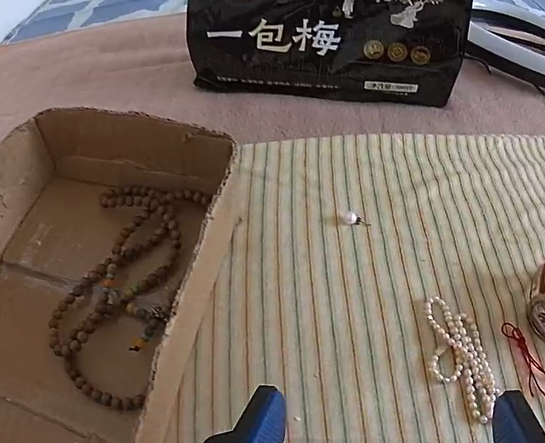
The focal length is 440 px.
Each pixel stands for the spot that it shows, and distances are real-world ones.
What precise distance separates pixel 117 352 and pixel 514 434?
20.4cm

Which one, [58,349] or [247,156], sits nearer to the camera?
[58,349]

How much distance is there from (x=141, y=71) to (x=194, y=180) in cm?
21.3

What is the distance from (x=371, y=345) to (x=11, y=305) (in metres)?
0.229

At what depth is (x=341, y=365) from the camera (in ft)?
0.725

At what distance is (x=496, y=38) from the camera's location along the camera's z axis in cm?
40.8

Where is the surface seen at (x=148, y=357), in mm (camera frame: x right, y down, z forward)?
(-70, 69, 223)

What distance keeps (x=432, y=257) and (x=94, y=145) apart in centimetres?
24.1

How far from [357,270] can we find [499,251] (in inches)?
3.93

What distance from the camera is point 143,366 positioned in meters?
0.220

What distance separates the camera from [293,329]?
0.235m

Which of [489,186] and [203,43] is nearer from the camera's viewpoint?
[489,186]

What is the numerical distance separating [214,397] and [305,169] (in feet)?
0.565

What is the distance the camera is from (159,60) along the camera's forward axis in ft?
1.428

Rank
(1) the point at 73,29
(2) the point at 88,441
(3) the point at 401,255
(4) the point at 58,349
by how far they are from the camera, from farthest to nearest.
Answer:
(1) the point at 73,29
(3) the point at 401,255
(4) the point at 58,349
(2) the point at 88,441

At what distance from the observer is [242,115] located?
365 millimetres

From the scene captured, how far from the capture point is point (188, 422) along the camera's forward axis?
20.5 centimetres

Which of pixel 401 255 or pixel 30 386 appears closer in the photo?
pixel 30 386

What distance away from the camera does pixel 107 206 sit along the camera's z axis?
285mm

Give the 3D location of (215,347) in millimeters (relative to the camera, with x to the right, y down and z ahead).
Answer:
(-32, 66, 231)

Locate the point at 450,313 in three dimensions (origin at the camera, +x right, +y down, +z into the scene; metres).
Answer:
(0.103, 0.053, 0.237)

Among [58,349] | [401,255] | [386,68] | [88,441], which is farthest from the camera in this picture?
[386,68]

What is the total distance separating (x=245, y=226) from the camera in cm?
28.6
